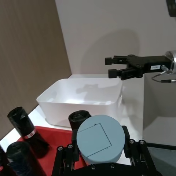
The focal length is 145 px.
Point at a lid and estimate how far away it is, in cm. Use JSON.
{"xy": [101, 137], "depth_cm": 15.2}
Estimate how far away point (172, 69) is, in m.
0.33
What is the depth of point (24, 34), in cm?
62.9
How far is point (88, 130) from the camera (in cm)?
15.7
